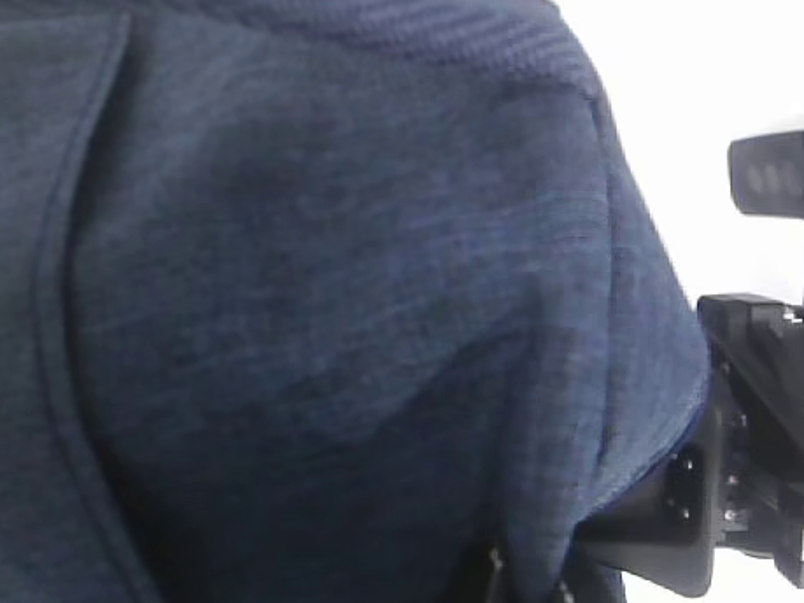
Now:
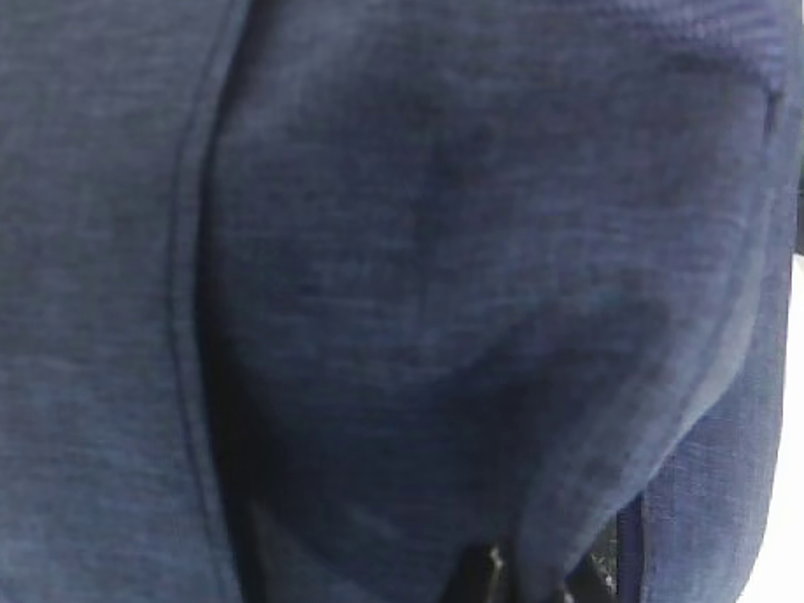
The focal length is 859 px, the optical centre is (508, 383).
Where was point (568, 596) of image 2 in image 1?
on the gripper
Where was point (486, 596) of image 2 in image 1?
on the gripper
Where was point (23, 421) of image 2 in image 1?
out of view
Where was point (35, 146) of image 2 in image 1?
out of view
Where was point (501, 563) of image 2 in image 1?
on the gripper
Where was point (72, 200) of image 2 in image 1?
out of view
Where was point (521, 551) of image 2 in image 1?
on the gripper
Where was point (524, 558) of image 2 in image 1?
on the gripper
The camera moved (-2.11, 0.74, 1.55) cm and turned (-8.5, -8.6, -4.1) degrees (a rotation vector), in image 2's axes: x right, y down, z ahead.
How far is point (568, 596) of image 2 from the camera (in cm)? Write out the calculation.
Same point in image 1: it moves with the camera, so can't triangulate
Depth ≈ 9.9 cm
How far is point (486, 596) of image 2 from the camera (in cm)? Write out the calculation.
Same point in image 1: it moves with the camera, so can't triangulate
Depth ≈ 9.9 cm
